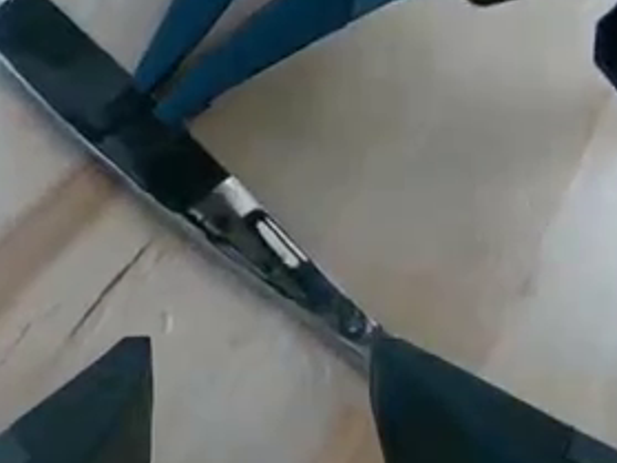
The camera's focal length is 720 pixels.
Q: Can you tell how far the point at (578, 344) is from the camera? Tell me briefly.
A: Approximately 207 mm.
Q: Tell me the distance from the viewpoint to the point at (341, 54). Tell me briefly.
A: 170 mm or so.
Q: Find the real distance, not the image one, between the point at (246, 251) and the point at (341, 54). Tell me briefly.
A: My estimate is 58 mm.
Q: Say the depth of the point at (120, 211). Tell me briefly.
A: The point at (120, 211) sits about 125 mm away.
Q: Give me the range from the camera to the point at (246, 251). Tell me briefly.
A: Looks like 138 mm.
